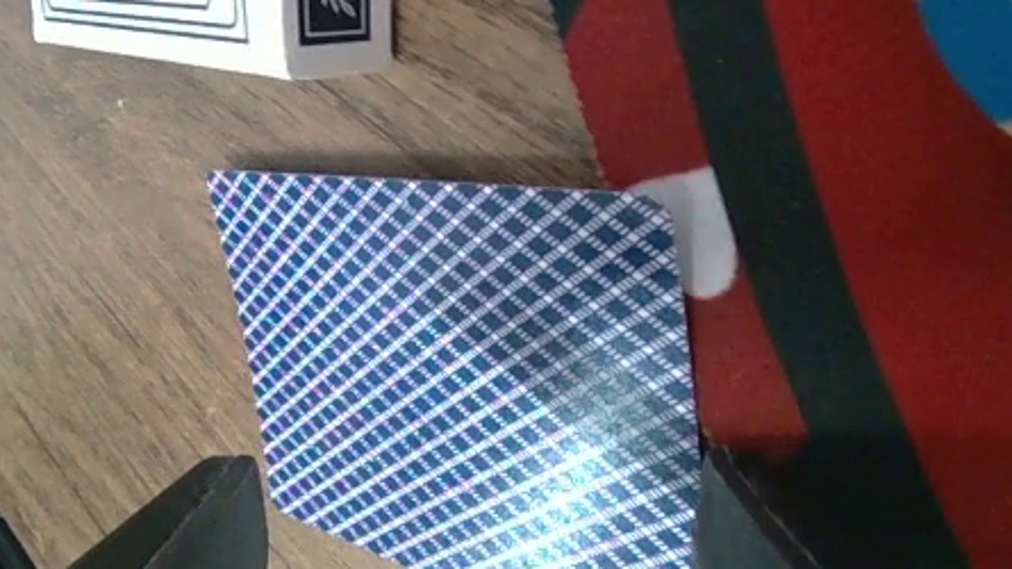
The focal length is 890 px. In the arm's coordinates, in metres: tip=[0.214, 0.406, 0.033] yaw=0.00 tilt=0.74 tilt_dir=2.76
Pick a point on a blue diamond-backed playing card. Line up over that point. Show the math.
Blue diamond-backed playing card: pixel (467, 351)
Where the gripper would land: (565, 453)
Offset right in the picture ≈ -0.015 m
Offset up in the picture ≈ 0.010 m
Picture right, in the arm's axes = (cos(yaw), sin(yaw)) = (cos(0.00), sin(0.00)) = (1.000, 0.000)
Picture up, in the arm's axes = (-sin(yaw), cos(yaw)) = (0.000, 1.000)
Move = offset right × picture right + offset up × picture up = -0.015 × (1.000, 0.000) + 0.010 × (0.000, 1.000) = (-0.015, 0.010) m
New position = tip + move = (0.214, 0.406) + (-0.015, 0.010) = (0.199, 0.416) m
Distance to move = √((-0.015)² + 0.010²) = 0.018 m
Lined up before the move (within 0.02 m)? 0.018 < 0.02, so yes
